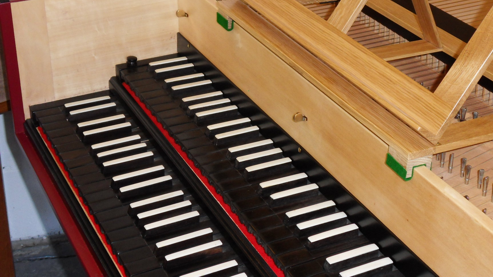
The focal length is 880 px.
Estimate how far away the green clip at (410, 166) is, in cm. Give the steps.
Edge pixels: (385, 162), (431, 166)
True size ~ 4.8 cm
Apparent size = sqrt((431 - 385)**2 + (166 - 162)**2) = 46 px
Distance = focal length * true size / apparent size = 880 * 4.8 / 46 = 91.8 cm
